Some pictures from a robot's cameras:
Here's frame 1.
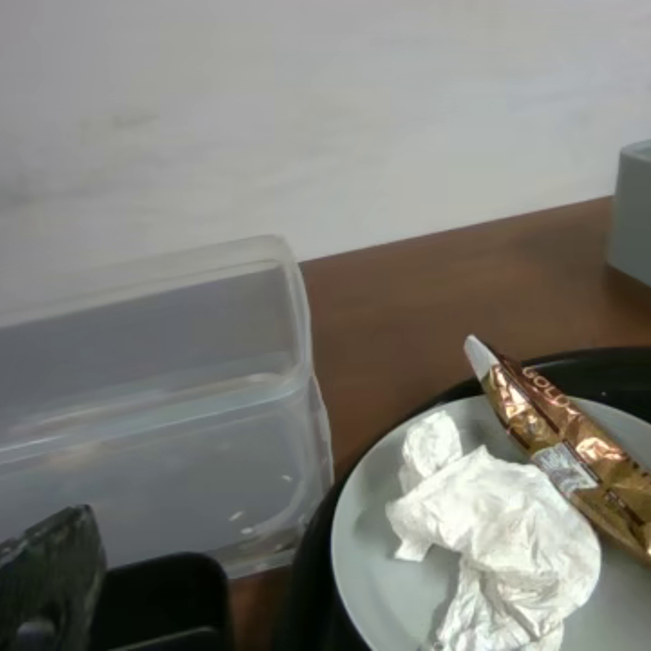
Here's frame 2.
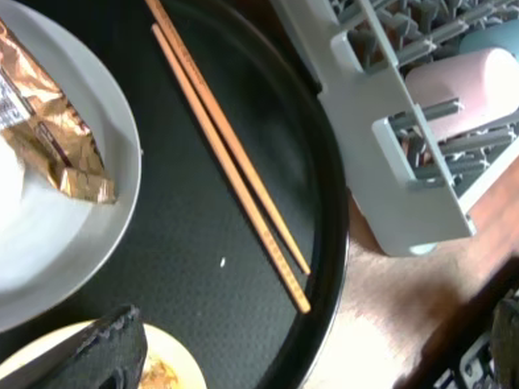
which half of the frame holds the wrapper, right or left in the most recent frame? Left
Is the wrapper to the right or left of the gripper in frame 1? Right
